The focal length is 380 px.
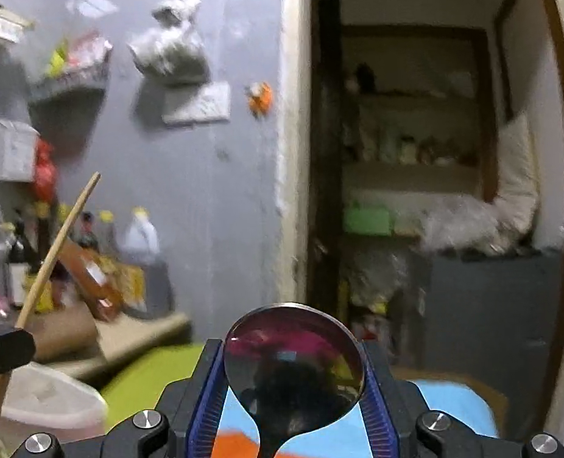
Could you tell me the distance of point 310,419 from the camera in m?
0.096

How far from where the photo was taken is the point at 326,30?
1551 mm

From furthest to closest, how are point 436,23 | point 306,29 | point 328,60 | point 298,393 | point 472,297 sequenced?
point 436,23 > point 328,60 > point 472,297 > point 306,29 > point 298,393

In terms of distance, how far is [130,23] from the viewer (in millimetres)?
898

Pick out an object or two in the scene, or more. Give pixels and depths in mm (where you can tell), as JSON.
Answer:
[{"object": "chopstick", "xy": [47, 272]}, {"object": "metal spoon", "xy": [293, 369], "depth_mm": 100}]

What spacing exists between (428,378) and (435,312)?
638 millimetres

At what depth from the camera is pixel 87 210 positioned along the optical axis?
94.5cm

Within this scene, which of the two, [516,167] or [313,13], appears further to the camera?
[516,167]

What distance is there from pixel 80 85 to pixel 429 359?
4.233ft

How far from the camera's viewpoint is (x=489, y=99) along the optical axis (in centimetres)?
172.6

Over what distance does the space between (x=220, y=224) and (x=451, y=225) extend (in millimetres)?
796

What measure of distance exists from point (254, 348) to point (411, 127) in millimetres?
2076

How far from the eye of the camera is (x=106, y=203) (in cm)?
92.5

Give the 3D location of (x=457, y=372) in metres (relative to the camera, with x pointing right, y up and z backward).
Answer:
(0.566, -0.455, -1.045)

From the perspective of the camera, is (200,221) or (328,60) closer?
(200,221)

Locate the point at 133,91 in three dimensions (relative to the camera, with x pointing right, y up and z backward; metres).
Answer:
(-0.392, 0.370, -0.894)

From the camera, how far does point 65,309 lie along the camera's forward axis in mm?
704

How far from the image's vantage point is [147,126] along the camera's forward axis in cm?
88.3
